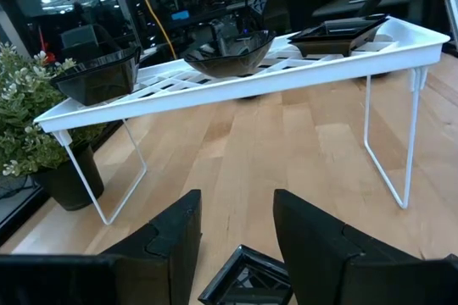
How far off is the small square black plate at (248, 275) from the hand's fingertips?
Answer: Roughly 150 mm.
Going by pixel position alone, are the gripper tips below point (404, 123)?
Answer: Yes.
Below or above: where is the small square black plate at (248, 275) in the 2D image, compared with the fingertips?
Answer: Below.
